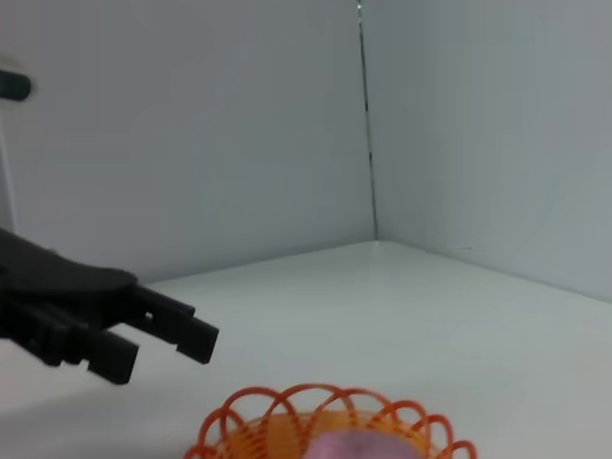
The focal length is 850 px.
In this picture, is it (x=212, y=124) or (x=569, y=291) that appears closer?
(x=569, y=291)

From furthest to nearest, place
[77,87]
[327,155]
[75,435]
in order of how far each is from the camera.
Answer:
[327,155], [77,87], [75,435]

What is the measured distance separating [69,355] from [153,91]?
533 millimetres

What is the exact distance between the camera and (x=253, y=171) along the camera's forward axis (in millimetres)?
932

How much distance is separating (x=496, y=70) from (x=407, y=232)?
0.789 ft

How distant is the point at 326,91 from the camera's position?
95.6cm

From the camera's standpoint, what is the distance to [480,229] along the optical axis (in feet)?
2.712

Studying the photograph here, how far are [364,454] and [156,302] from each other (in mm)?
140

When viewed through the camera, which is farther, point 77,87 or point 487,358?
point 77,87

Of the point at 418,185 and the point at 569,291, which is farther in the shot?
the point at 418,185

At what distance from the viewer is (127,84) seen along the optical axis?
86.1 cm

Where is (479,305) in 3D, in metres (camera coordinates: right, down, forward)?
(0.148, 0.065, 0.722)

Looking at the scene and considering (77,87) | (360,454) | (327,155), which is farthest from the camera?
(327,155)

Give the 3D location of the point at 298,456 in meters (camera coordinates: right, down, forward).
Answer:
(-0.004, 0.116, 0.439)

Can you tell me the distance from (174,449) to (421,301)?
0.311 metres

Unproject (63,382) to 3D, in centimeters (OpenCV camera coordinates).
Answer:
(-17.2, 10.9, 62.1)

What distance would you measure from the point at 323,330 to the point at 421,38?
13.50 inches

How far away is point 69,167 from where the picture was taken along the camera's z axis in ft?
2.784

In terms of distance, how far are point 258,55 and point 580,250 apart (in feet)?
1.329

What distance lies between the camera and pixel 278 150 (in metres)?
0.942

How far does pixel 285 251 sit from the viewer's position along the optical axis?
0.963m

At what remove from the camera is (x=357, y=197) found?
0.992 meters

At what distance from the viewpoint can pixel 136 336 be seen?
714mm
